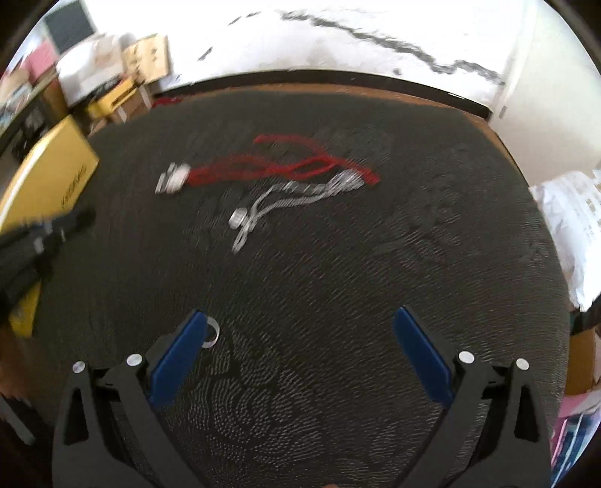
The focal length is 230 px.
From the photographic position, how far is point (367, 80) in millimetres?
1129

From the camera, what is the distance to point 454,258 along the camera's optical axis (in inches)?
6.25

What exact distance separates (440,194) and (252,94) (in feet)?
0.994

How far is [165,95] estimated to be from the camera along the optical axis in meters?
1.244

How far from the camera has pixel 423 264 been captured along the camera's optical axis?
15.8 cm

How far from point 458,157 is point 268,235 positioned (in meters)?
0.242

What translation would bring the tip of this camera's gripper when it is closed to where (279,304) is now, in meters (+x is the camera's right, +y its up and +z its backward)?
(-0.016, -0.002, -0.021)

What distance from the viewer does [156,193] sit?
0.675 feet

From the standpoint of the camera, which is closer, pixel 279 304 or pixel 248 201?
pixel 279 304

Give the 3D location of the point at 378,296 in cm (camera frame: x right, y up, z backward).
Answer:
(5.3, -3.5, -14.9)

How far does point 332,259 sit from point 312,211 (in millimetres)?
45

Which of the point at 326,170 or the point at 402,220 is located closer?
the point at 402,220

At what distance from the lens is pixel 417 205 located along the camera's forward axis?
18.4cm

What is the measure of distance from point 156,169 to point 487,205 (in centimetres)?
37.8

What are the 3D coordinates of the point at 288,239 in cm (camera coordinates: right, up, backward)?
(-1.0, 0.5, -17.2)

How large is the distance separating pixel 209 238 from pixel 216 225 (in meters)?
0.013

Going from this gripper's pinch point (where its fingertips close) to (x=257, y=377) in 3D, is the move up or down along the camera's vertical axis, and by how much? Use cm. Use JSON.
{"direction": "down", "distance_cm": 4.7}

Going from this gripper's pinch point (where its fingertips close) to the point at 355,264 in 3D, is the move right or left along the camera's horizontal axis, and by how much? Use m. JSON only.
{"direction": "right", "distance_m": 0.037}

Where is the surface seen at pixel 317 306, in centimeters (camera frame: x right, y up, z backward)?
(1.1, -4.0, -14.8)

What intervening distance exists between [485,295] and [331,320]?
0.437 ft

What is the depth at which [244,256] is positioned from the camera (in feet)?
0.548

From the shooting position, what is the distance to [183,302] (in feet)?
0.496

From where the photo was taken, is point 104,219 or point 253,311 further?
point 104,219

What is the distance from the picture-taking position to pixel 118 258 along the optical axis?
17.1 cm

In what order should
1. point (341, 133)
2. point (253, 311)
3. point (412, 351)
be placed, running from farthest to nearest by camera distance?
1. point (341, 133)
2. point (253, 311)
3. point (412, 351)

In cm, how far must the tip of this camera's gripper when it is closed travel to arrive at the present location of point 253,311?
3.9

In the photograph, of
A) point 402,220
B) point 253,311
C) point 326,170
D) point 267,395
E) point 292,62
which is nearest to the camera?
point 267,395
